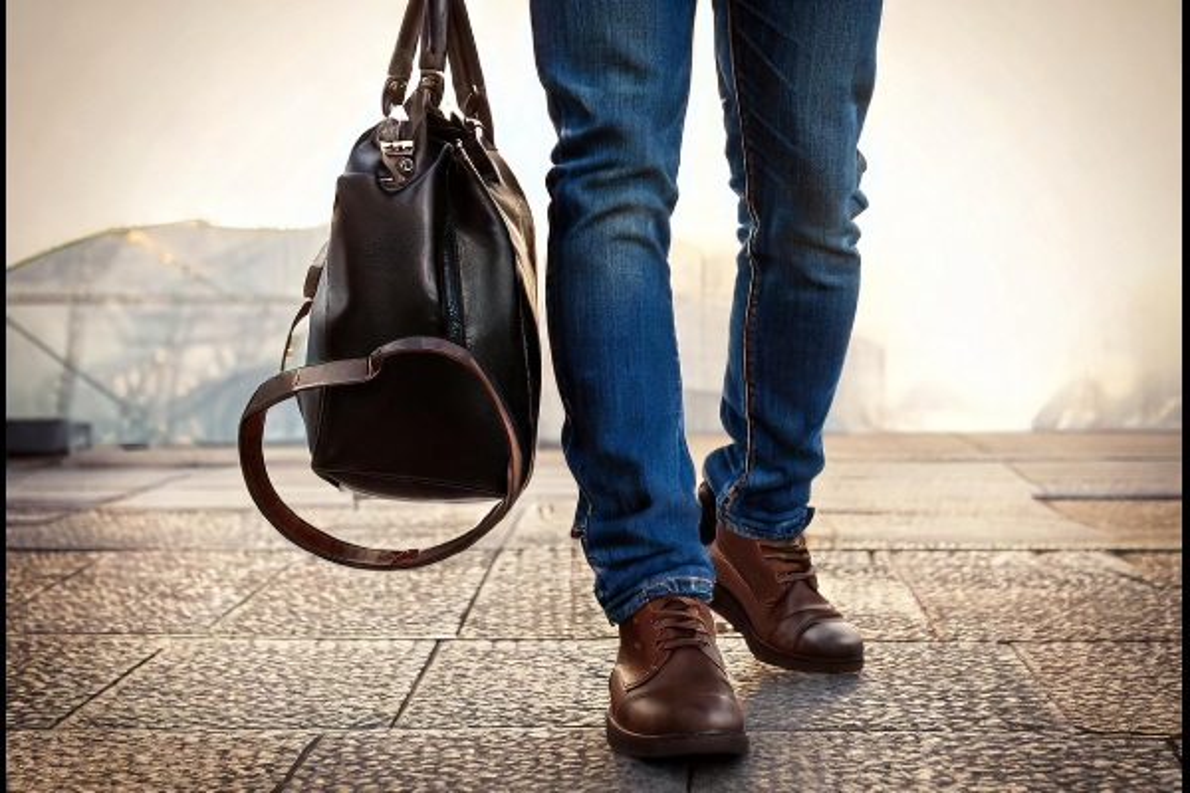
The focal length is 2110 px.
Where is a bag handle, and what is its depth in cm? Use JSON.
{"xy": [346, 379], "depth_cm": 165.6}
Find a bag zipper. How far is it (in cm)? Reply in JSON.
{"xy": [451, 282], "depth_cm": 168.0}
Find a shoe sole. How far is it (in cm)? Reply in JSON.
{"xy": [770, 651], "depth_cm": 195.0}
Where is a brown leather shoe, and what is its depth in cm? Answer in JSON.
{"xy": [778, 601], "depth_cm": 195.7}
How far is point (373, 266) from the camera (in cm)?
167.1
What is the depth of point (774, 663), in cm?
194.9
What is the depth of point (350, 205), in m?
1.68
